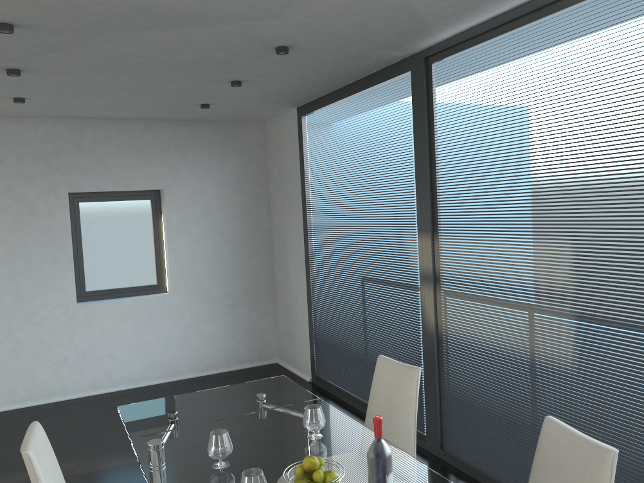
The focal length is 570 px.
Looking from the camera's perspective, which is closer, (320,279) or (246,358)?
(320,279)

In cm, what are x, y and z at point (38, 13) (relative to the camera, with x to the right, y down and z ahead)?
(-134, -108, 269)

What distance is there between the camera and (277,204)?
20.1 feet

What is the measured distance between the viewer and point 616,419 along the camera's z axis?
2.59 m

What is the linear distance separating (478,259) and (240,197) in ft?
11.3

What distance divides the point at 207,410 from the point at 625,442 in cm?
195

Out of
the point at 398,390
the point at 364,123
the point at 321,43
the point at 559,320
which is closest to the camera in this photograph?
the point at 398,390

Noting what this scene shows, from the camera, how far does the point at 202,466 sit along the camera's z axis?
2210mm

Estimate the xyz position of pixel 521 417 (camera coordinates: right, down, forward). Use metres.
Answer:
(1.09, 0.96, 3.11)

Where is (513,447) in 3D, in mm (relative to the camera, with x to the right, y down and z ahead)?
(1076, 1159, 3191)

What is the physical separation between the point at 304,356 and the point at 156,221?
6.91ft

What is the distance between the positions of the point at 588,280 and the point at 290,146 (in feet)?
11.8

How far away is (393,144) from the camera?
161 inches

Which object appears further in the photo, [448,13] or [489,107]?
[489,107]

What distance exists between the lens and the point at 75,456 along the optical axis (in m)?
4.17

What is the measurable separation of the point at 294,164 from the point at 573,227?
3.35m

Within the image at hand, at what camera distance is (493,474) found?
3.35m

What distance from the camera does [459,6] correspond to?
2.89 metres

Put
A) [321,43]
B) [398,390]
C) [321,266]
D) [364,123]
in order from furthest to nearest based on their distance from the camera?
[321,266], [364,123], [321,43], [398,390]

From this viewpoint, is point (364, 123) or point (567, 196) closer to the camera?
point (567, 196)

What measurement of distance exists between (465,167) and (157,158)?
3.52 metres

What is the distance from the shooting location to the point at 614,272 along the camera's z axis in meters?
2.58

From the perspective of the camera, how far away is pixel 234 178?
20.3ft
